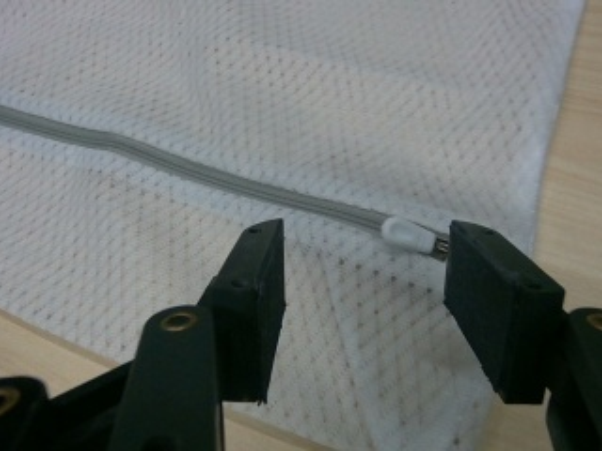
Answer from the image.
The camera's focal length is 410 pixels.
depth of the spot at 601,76 About 17.8 centimetres.
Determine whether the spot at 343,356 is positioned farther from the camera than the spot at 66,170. No.
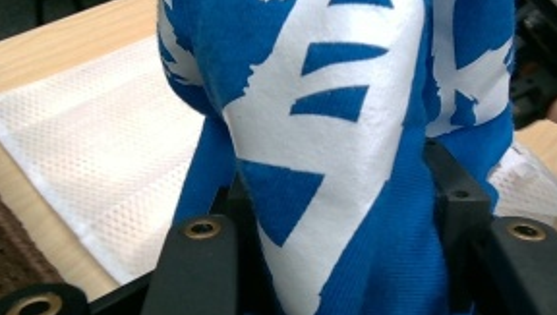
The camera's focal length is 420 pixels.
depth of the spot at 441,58 About 9.3 centimetres.
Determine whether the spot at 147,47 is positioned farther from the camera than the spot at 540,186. Yes.
